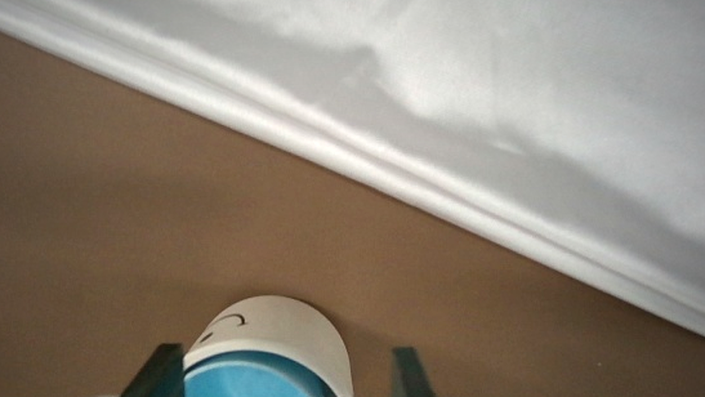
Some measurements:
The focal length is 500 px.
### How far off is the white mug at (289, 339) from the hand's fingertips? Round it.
Roughly 4 cm

